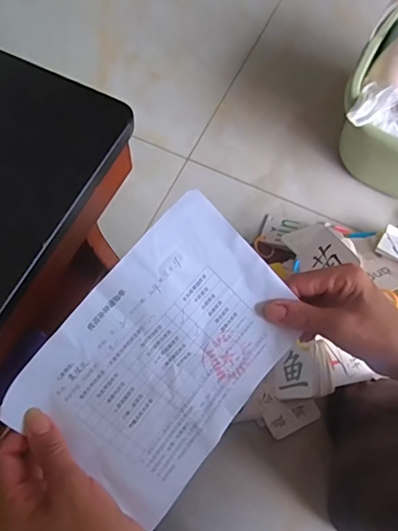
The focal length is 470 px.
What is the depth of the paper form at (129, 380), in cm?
34.9
